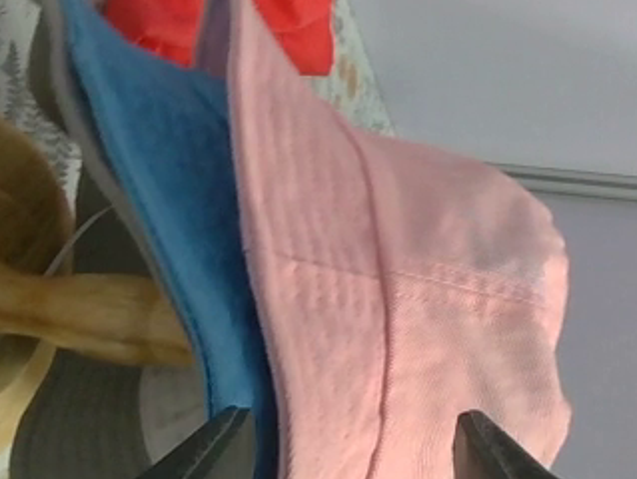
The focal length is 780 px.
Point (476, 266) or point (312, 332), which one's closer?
Point (312, 332)
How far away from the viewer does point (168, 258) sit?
177 mm
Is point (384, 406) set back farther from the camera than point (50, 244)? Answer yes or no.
No
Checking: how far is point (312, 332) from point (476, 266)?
61 mm
